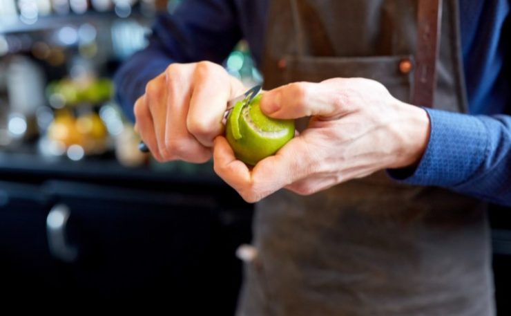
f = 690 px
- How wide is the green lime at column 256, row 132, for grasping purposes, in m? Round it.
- Probably around 0.05 m.
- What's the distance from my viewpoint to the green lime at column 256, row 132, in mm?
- I'd estimate 572 mm.
